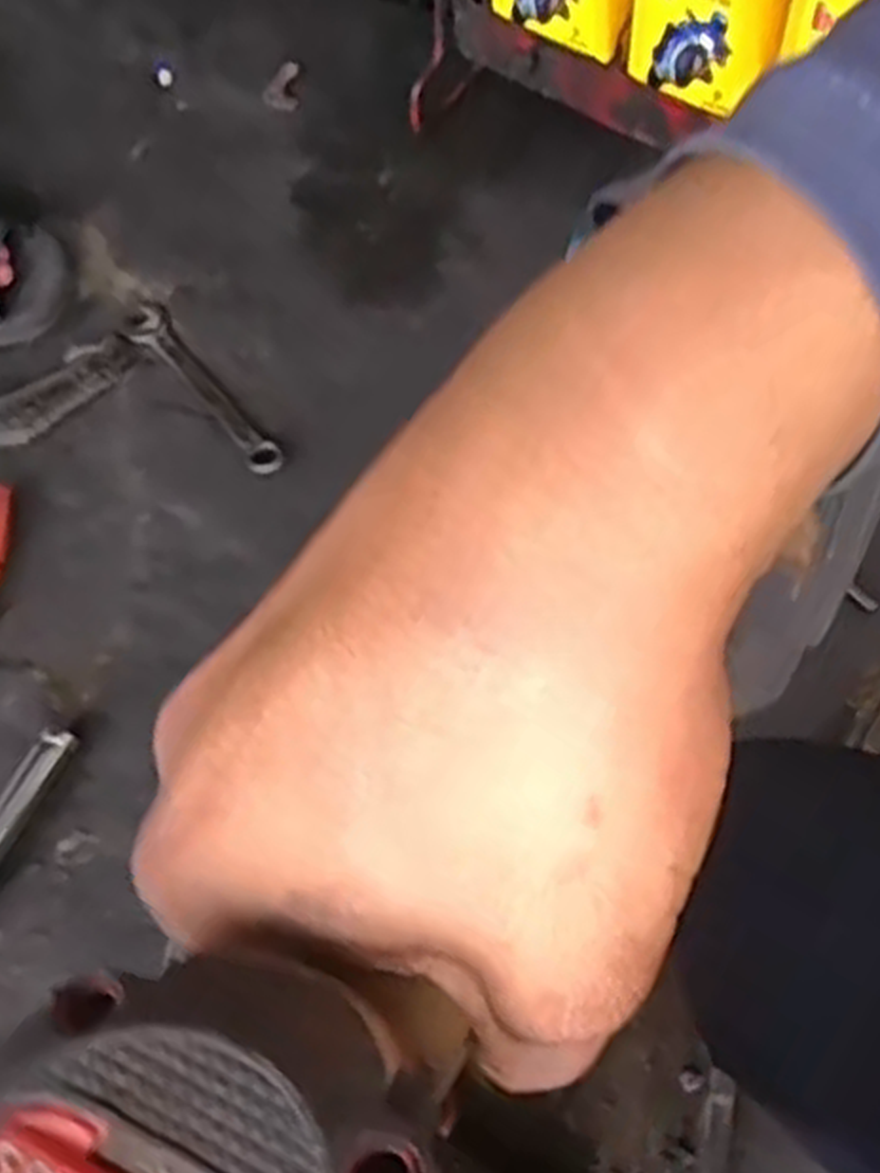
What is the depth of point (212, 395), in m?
0.845
